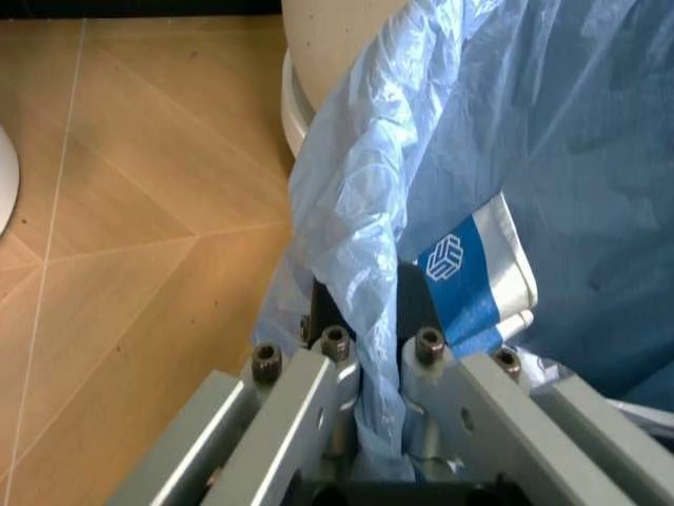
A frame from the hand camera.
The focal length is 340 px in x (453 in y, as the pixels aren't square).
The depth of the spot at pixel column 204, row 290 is 460 millimetres.
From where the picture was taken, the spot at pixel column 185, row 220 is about 500 millimetres away.
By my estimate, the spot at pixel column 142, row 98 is 589 millimetres from the camera.
